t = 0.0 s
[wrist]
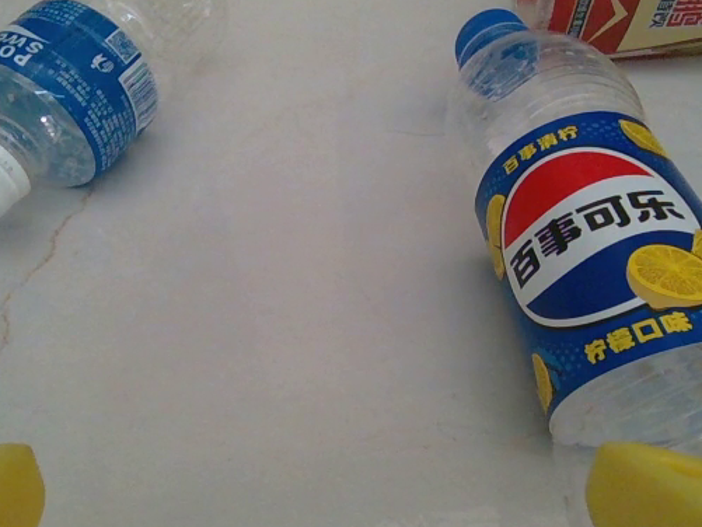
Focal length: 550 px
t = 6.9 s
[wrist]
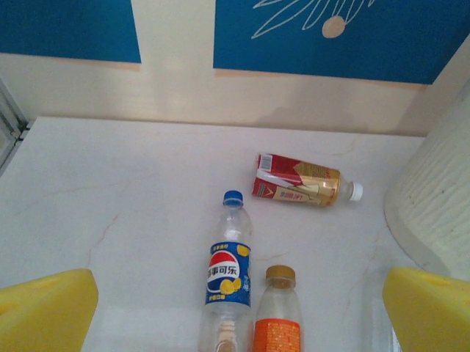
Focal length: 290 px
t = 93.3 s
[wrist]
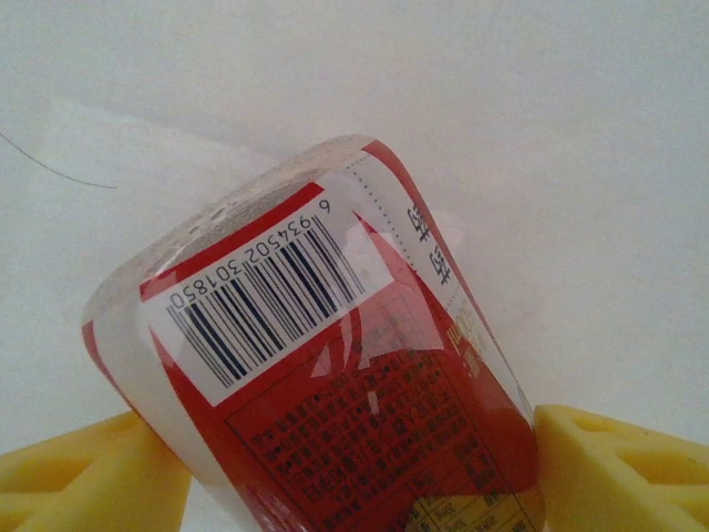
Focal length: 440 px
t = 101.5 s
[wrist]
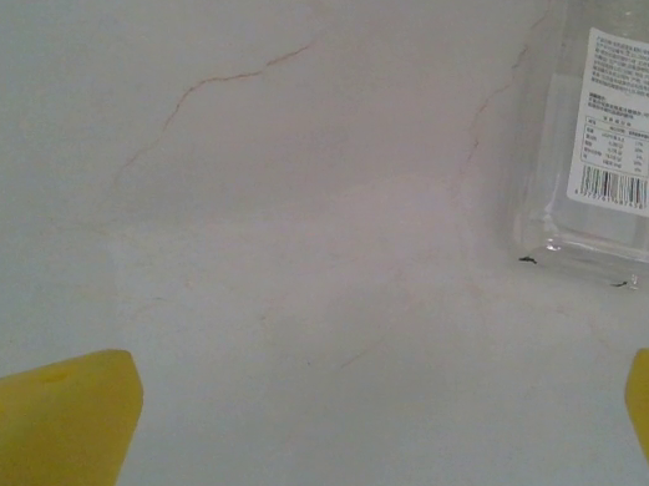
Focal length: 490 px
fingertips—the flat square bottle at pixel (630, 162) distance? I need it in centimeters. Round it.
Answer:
17
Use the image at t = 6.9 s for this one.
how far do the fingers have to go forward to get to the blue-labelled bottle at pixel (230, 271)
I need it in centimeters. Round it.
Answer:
20
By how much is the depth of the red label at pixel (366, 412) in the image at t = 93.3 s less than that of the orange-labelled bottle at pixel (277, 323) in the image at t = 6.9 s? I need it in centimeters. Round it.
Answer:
25
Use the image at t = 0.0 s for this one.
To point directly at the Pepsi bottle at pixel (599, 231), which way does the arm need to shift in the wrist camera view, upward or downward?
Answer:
up
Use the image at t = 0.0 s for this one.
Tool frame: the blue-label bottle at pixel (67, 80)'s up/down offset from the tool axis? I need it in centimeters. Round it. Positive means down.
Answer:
-5
